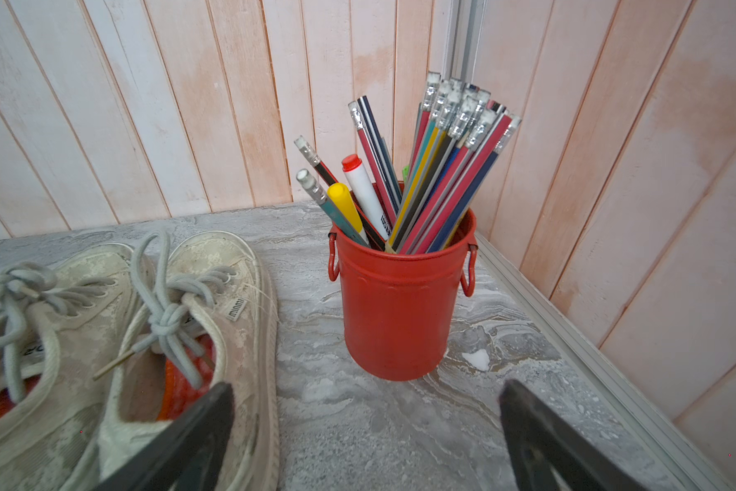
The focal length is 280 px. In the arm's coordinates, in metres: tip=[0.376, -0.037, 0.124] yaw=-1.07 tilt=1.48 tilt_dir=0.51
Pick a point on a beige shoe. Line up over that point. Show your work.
Beige shoe: pixel (226, 306)
Where the gripper would land: below the image
Offset right in the image: about -0.107 m
Offset up in the image: about 0.092 m
Image right, in the arm's axes = (cos(yaw), sin(yaw)) = (cos(-1.07), sin(-1.07)) = (0.480, -0.877)
Image up, in the arm's axes = (-sin(yaw), cos(yaw)) = (0.877, 0.480)
Move = offset right * image right + offset up * image up = -0.107 * (0.480, -0.877) + 0.092 * (0.877, 0.480) = (0.029, 0.138) m
Goal = tip + move = (0.376, -0.037) + (0.029, 0.138) = (0.405, 0.101) m
Length of the move = sqrt(0.029^2 + 0.138^2) = 0.141 m
Lined up already (within 0.02 m)? 0.141 >= 0.02, so no
